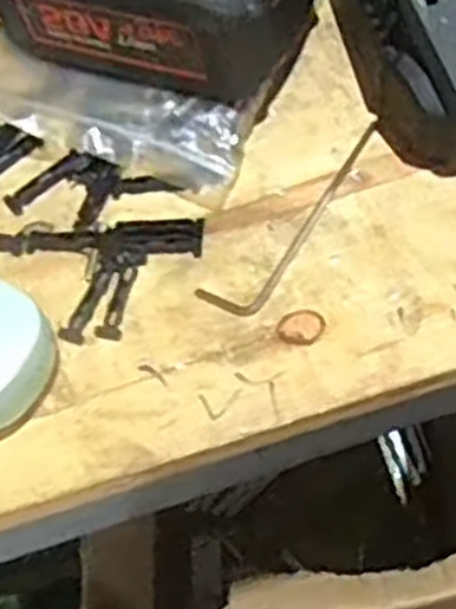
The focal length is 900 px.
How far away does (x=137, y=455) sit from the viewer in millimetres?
296

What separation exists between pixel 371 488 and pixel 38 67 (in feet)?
2.09

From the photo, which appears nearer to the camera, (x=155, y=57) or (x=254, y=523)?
(x=155, y=57)

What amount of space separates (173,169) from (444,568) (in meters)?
0.34

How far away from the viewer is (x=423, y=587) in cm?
55.0

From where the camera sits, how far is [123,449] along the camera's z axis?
297mm

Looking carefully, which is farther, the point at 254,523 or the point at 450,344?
the point at 254,523

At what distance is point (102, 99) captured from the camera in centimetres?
35.3

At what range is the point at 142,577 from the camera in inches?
29.74

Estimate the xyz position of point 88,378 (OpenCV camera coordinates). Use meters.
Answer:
(-0.045, 0.024, 0.308)

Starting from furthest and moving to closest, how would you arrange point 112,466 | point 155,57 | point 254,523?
1. point 254,523
2. point 155,57
3. point 112,466

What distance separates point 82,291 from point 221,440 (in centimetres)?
7.2

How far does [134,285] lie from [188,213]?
0.111 ft

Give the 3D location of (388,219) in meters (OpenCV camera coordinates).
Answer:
(0.058, -0.031, 0.319)

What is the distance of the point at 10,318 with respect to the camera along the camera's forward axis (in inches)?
11.36

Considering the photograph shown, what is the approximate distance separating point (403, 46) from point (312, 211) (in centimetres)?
6.7

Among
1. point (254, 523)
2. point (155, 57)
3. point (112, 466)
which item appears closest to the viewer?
point (112, 466)

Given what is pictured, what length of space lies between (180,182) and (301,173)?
0.148 ft

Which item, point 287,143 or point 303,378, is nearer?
point 303,378

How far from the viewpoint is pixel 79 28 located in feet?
1.08

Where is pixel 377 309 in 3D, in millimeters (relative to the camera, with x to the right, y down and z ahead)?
(51, 2, 307)

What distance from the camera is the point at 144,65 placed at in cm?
33.3

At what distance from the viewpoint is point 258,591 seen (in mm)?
564
